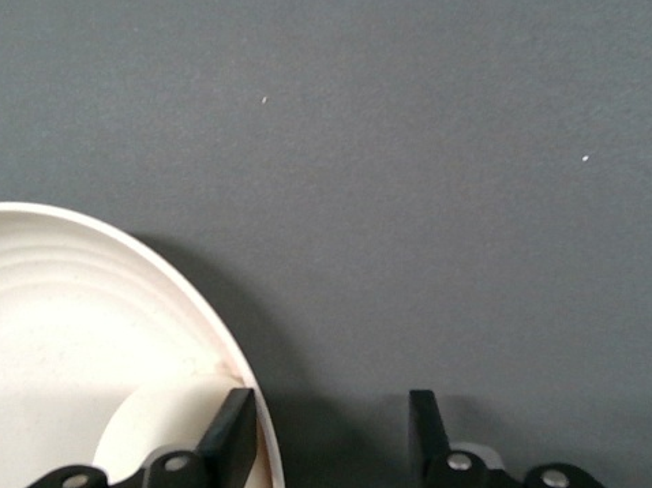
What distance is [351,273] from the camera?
0.178 metres

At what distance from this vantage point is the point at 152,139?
0.655 ft

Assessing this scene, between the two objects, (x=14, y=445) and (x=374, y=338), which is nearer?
(x=374, y=338)

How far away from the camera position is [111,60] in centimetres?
20.6

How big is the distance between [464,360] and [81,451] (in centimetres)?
14.2

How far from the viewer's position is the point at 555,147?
0.530 feet

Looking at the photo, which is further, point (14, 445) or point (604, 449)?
point (14, 445)

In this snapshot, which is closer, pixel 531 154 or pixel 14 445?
pixel 531 154

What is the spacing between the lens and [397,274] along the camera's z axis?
174mm

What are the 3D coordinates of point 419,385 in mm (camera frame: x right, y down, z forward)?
(31, 46, 171)

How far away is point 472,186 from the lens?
0.168m

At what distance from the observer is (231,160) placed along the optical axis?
19.1cm

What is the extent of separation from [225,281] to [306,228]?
3.5cm

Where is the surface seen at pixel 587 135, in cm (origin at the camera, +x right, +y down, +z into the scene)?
(8.1, -3.4, 15.9)

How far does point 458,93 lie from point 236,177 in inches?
3.23

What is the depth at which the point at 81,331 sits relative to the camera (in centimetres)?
19.6

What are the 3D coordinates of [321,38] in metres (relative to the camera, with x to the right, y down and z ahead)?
(-0.002, -0.072, 0.183)

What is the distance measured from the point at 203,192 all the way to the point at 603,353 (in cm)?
14.4

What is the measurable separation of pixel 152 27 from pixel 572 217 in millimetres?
165

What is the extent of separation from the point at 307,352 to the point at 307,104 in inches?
3.37

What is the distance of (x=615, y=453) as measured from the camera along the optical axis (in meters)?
0.154
